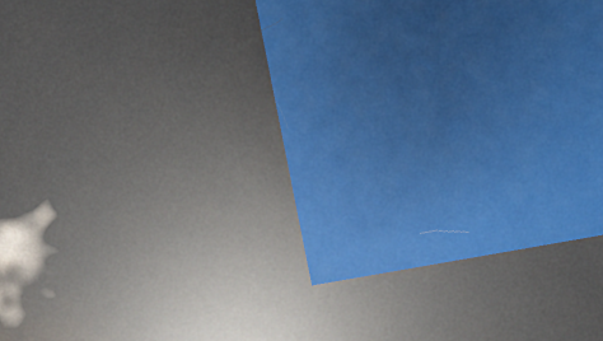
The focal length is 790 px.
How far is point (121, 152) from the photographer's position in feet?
0.55

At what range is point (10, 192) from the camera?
0.562 feet

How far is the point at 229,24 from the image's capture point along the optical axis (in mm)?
162

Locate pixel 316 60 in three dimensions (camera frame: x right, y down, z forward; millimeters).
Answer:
(3, -22, 155)

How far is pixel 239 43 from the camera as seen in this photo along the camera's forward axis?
16.2 centimetres

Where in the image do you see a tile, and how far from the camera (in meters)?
(482, 38), 0.153 meters

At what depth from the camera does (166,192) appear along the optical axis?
0.557 ft

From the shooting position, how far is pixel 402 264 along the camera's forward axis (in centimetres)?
16.3

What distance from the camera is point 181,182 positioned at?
169 millimetres

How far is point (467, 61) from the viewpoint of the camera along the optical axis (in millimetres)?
154
